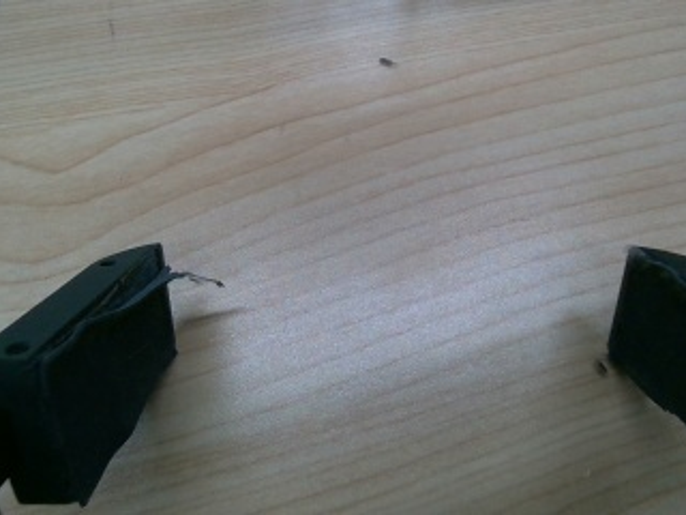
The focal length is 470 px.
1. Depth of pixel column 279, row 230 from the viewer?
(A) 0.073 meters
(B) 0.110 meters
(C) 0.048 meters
B
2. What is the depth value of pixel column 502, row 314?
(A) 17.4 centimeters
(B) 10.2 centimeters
B
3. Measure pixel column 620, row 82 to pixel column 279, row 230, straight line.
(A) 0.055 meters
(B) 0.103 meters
B
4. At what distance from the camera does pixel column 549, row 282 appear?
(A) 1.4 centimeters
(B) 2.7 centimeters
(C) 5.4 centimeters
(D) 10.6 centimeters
D
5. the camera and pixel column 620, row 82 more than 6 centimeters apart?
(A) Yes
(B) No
A
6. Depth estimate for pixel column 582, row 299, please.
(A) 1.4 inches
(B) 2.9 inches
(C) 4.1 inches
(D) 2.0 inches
C
